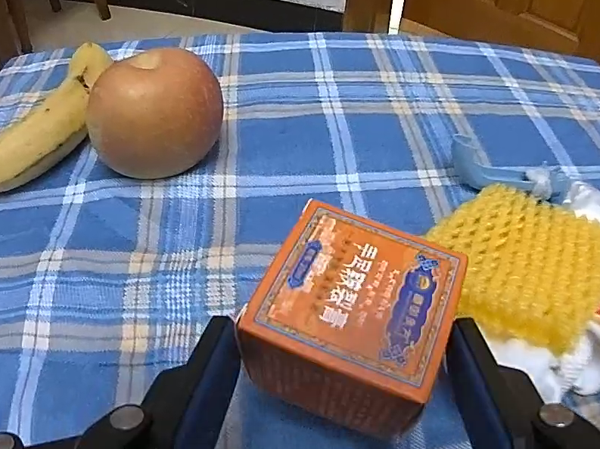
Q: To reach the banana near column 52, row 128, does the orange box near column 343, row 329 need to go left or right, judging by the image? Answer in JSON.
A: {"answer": "left"}
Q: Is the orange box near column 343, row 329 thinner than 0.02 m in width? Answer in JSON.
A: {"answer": false}
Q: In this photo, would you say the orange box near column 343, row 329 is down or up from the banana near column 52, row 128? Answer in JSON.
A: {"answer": "down"}
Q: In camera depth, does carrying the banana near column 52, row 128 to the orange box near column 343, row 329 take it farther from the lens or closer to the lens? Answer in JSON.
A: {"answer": "closer"}
